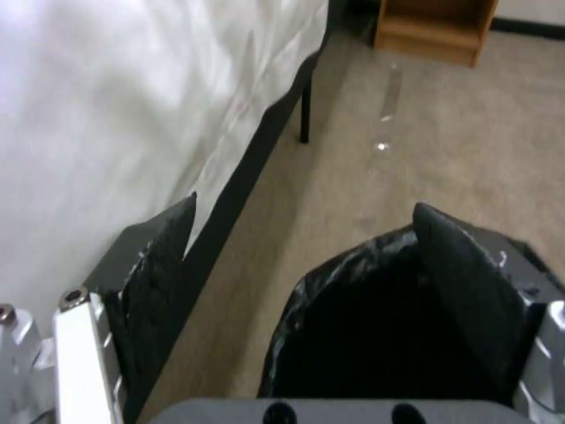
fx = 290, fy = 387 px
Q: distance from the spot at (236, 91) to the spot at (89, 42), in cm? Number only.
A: 13
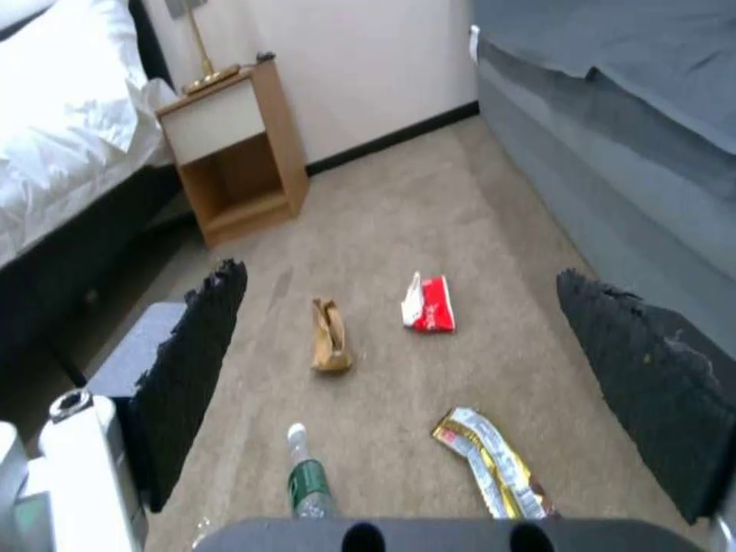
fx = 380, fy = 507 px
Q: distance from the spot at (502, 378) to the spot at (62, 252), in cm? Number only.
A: 114
